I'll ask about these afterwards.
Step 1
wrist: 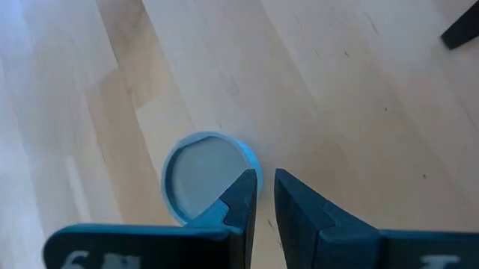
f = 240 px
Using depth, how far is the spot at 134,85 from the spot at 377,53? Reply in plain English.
The real-world distance between the spot at 134,85 and the spot at 377,53 is approximately 200 mm.
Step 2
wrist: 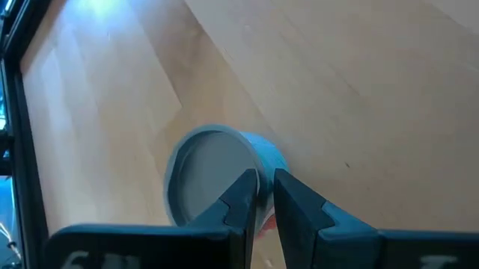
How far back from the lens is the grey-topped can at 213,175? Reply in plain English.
The distance between the lens and the grey-topped can at 213,175 is 123 mm.
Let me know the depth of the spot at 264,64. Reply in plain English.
Seen from the camera, the spot at 264,64 lies at a depth of 150 mm.
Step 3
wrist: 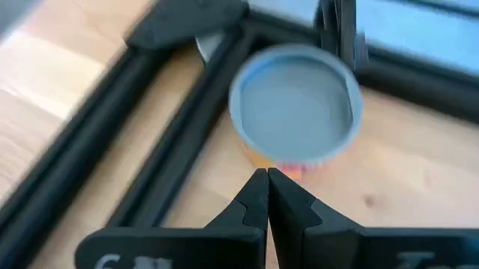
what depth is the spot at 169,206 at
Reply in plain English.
The camera is separated from the spot at 169,206 by 135 mm.
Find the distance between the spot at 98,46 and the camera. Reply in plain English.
The depth of the spot at 98,46 is 182 mm.
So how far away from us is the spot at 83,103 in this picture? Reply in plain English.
From the viewpoint of this photo, the spot at 83,103 is 143 mm away.
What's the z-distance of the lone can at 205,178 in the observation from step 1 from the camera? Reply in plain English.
Seen from the camera, the lone can at 205,178 in the observation from step 1 lies at a depth of 159 mm.
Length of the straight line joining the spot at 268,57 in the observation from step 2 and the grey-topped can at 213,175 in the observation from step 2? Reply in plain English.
Going straight from the spot at 268,57 in the observation from step 2 to the grey-topped can at 213,175 in the observation from step 2 covers 80 mm.
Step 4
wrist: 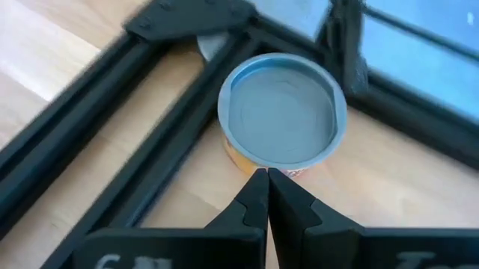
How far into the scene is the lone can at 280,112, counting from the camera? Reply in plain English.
From the viewpoint of this photo, the lone can at 280,112 is 126 mm away.
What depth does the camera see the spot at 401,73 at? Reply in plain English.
From the viewpoint of this photo, the spot at 401,73 is 170 mm away.
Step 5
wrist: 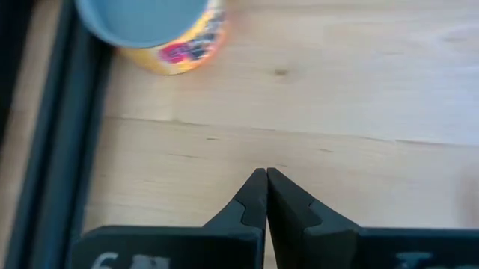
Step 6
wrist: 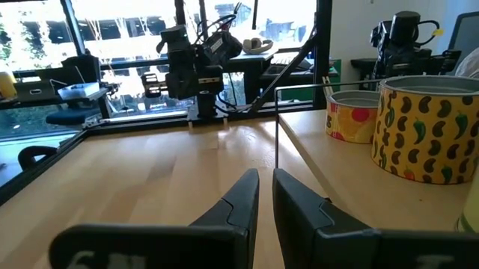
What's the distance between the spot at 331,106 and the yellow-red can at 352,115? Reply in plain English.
Straight-line distance, the spot at 331,106 to the yellow-red can at 352,115: 21 mm.
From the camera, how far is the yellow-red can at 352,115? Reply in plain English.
The camera is separated from the yellow-red can at 352,115 by 213 mm.
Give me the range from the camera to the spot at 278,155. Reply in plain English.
In this image, the depth of the spot at 278,155 is roughly 520 mm.
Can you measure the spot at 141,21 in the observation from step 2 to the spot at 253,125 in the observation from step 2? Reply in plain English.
The distance of the spot at 141,21 in the observation from step 2 from the spot at 253,125 in the observation from step 2 is about 164 mm.
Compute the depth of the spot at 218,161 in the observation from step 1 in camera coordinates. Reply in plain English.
The spot at 218,161 in the observation from step 1 lies at roughly 157 mm from the camera.
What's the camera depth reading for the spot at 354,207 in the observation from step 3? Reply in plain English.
The range from the camera to the spot at 354,207 in the observation from step 3 is 130 mm.
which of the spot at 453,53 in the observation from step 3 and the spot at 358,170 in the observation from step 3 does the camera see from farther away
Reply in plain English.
For the spot at 453,53 in the observation from step 3 versus the spot at 358,170 in the observation from step 3, the deeper object is the spot at 453,53 in the observation from step 3.
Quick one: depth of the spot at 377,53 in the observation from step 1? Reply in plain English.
The distance from the camera to the spot at 377,53 in the observation from step 1 is 164 mm.
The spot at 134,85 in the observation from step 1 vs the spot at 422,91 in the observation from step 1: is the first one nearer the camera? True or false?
False
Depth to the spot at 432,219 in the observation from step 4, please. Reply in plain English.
The distance between the lens and the spot at 432,219 in the observation from step 4 is 137 mm.
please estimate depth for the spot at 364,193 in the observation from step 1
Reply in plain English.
The spot at 364,193 in the observation from step 1 is at a depth of 158 mm.
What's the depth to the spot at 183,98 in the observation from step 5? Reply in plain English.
The picture puts the spot at 183,98 in the observation from step 5 at a depth of 132 mm.
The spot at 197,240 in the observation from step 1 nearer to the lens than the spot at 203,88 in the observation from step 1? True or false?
True
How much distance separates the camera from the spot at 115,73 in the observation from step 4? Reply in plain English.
The estimated depth of the spot at 115,73 in the observation from step 4 from the camera is 138 mm.
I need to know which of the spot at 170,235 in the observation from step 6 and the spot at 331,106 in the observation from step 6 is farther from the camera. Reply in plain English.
Of the two, the spot at 170,235 in the observation from step 6 and the spot at 331,106 in the observation from step 6, the farther is the spot at 331,106 in the observation from step 6.
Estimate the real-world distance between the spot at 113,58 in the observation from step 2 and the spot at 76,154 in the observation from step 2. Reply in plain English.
The Euclidean distance from the spot at 113,58 in the observation from step 2 to the spot at 76,154 in the observation from step 2 measures 113 mm.
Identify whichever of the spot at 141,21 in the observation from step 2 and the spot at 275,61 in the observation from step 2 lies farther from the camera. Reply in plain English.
Between the spot at 141,21 in the observation from step 2 and the spot at 275,61 in the observation from step 2, the more distant from the lens is the spot at 141,21 in the observation from step 2.
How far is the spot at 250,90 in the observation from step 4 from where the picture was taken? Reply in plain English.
The spot at 250,90 in the observation from step 4 sits 129 mm from the camera.
